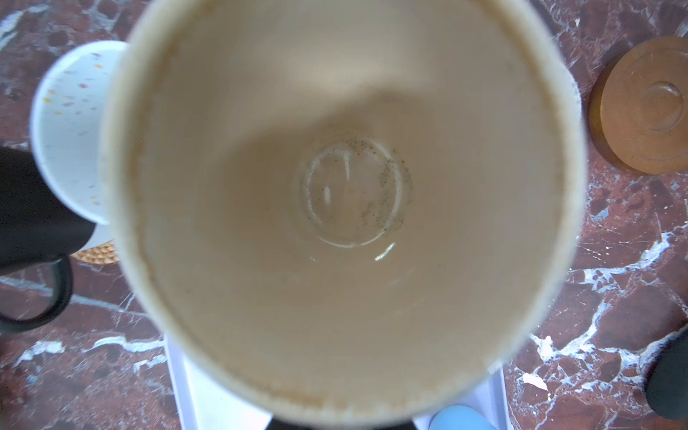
**How much distance separates the camera from the spot at pixel (86, 58)? Answer in a sentence.**
Along the camera's viewing axis, the spot at pixel (86, 58) is 13 cm out.

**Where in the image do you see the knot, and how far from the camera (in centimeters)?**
I don't see any knot in this image.

